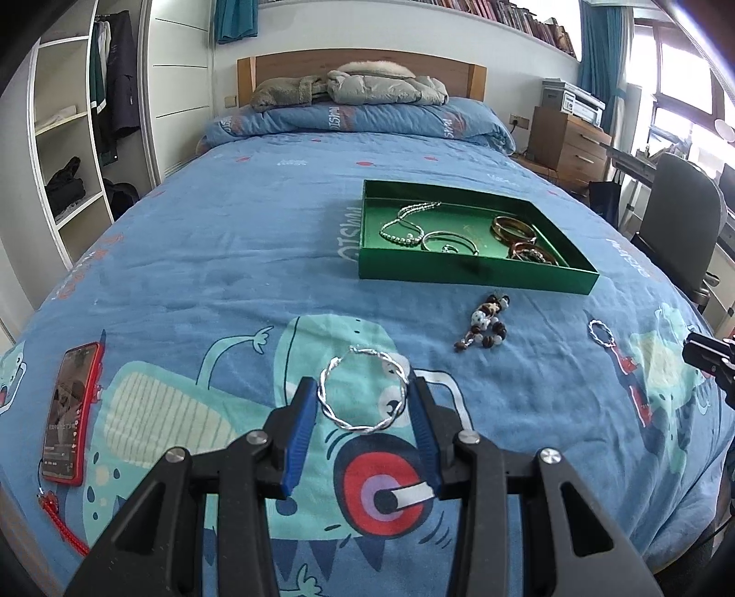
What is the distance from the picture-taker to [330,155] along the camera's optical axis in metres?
0.683

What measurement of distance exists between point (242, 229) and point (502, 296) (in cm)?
33.5

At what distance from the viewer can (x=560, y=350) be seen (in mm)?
216

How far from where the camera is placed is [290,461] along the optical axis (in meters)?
0.066

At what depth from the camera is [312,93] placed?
100.9cm

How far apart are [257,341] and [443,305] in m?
0.169

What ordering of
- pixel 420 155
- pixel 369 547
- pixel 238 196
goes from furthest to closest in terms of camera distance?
pixel 420 155 → pixel 238 196 → pixel 369 547

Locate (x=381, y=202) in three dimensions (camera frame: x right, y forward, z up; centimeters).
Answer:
(2.8, 42.0, 16.7)

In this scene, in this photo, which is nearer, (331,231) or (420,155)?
(331,231)

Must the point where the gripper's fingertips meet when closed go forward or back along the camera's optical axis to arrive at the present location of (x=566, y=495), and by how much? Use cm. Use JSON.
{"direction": "back", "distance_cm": 8.2}

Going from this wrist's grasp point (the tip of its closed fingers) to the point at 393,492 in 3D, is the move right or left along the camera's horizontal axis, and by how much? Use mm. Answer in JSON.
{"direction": "right", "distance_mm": 18}

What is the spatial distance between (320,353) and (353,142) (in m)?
0.920

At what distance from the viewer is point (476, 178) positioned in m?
0.616

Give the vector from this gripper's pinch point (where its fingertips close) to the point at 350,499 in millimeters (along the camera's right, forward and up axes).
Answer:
(-8, 11, -80)

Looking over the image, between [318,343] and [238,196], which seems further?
[238,196]

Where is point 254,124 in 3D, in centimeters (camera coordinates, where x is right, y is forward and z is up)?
(-50.3, 102.9, 85.4)

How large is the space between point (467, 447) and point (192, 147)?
1841 mm

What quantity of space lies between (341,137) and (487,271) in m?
0.966

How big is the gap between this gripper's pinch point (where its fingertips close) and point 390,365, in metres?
0.081

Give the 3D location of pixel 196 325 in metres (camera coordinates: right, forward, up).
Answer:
(-0.154, 0.228, -0.015)

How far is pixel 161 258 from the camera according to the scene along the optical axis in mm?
310

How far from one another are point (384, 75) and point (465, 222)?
4.043 ft

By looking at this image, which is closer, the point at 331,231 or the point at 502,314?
the point at 502,314

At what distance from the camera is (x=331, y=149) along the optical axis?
0.772 meters

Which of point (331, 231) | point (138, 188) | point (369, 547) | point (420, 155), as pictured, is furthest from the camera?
point (138, 188)

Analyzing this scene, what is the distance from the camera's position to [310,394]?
107mm

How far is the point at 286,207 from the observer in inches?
15.94
